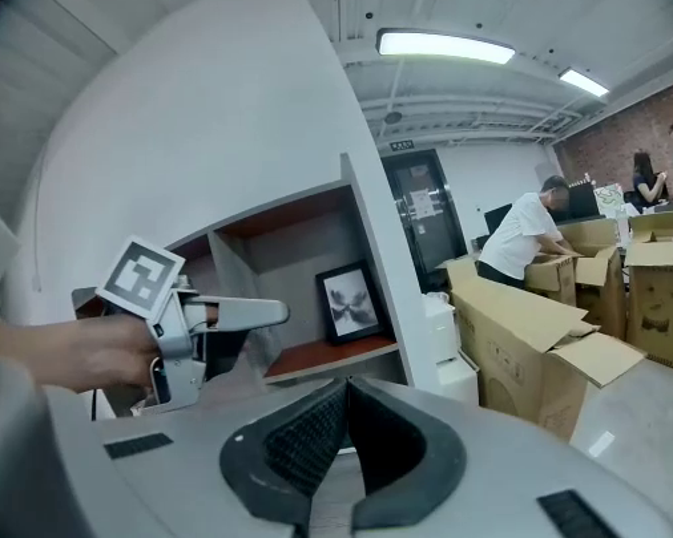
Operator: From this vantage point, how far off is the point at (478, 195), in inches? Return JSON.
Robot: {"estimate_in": 118.4}
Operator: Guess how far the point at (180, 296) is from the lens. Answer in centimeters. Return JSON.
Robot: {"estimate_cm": 16.0}
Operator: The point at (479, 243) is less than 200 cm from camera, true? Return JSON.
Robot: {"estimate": false}
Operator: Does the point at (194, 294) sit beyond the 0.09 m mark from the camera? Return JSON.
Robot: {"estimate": true}
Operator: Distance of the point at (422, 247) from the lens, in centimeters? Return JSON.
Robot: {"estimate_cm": 321.9}
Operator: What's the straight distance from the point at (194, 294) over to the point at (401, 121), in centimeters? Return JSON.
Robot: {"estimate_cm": 335.8}
